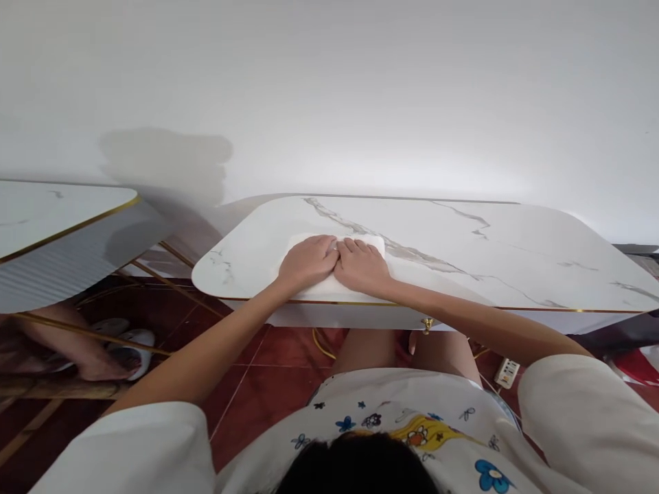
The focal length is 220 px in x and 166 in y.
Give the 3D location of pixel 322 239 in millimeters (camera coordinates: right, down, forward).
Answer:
(-9, -18, 403)

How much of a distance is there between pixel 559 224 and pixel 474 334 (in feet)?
1.677

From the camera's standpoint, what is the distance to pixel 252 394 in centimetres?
103.8

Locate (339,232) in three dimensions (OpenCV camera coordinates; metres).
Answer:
(0.023, -0.042, 0.492)

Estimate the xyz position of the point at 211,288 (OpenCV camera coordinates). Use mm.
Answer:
(-175, 86, 407)

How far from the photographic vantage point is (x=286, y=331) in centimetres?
126.4

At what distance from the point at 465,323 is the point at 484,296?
11.1cm

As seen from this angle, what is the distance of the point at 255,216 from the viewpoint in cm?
59.0

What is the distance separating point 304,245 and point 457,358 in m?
0.448

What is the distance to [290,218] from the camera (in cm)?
56.1

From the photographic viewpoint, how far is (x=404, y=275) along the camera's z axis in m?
0.364

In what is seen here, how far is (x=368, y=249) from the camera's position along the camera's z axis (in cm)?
38.1

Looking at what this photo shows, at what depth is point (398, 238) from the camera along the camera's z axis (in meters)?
0.449

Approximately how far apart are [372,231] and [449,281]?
0.724 ft

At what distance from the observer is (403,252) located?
0.407 metres

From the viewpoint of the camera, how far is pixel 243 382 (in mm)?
1104
